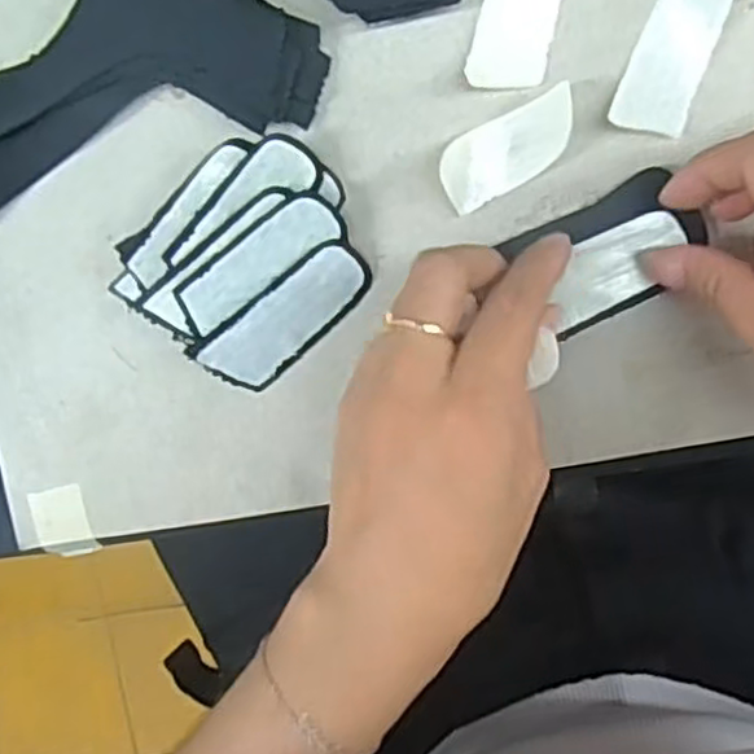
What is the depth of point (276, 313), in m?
0.35
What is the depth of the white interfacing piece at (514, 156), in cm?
33.5
